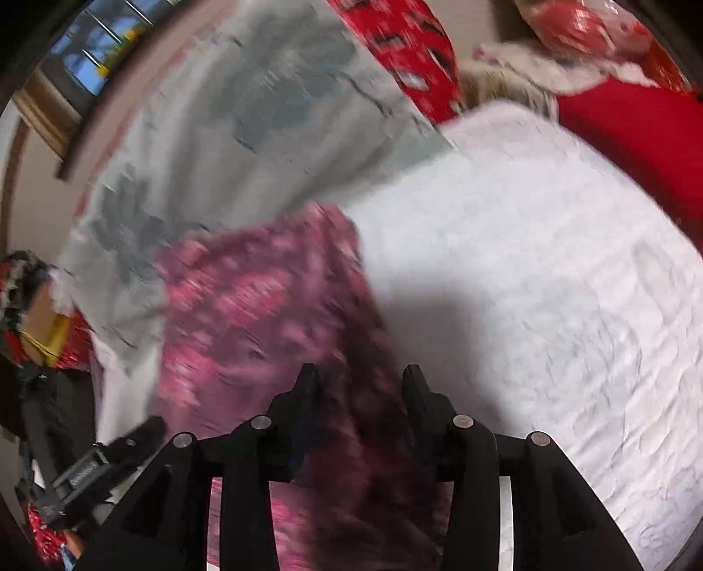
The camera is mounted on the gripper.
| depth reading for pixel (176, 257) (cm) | 24.0 |
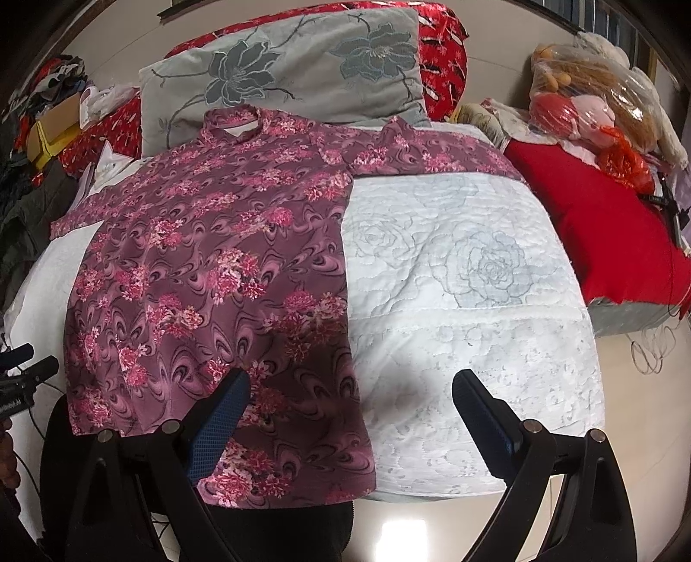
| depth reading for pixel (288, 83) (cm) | 34.2 |
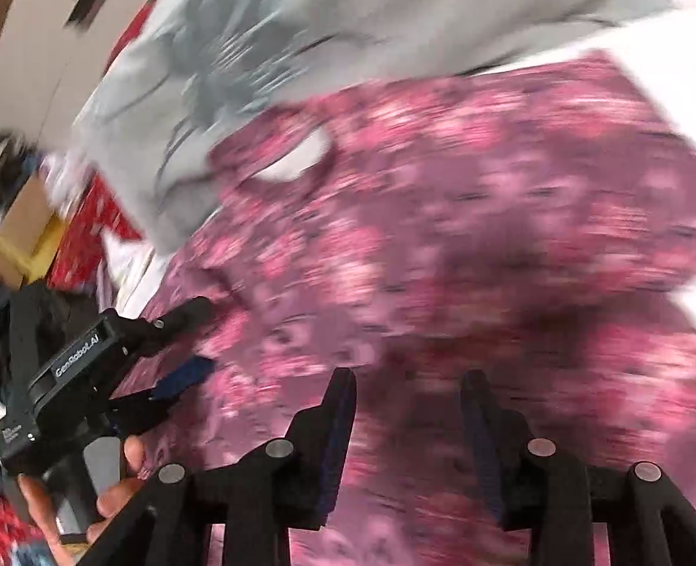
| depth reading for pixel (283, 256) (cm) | 26.2 |
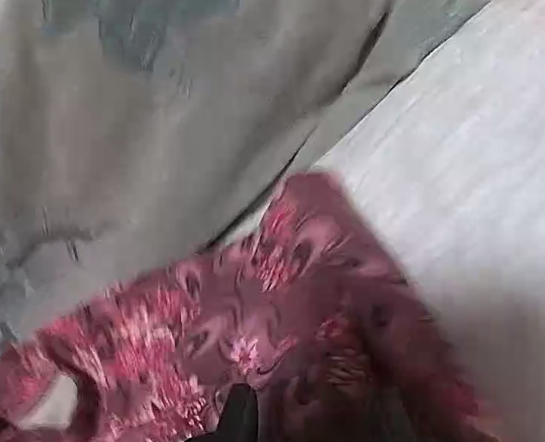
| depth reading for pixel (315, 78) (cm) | 22.2 |
